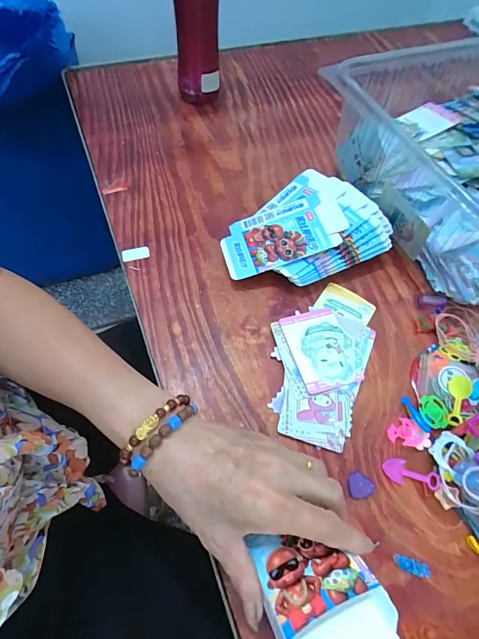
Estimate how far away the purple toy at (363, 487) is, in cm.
31.2
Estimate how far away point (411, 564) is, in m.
0.280
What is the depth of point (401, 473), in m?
0.316
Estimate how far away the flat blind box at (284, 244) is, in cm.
41.6
